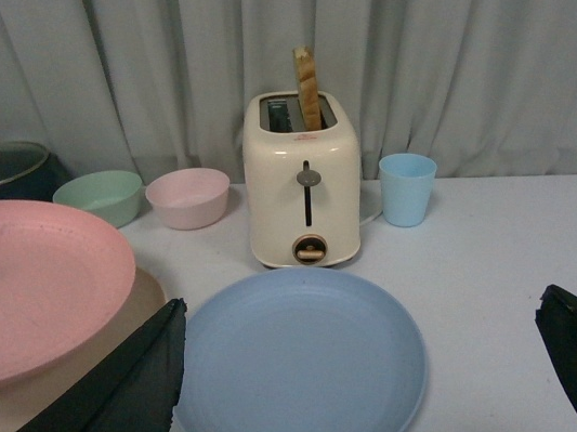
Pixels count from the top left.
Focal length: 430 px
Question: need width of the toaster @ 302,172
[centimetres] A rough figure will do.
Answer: It measures about 13 centimetres.

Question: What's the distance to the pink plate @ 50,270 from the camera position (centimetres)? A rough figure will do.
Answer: Estimated at 40 centimetres.

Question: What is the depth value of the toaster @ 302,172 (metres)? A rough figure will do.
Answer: 0.44 metres or so.

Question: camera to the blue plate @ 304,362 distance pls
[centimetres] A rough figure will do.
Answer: That's 40 centimetres.

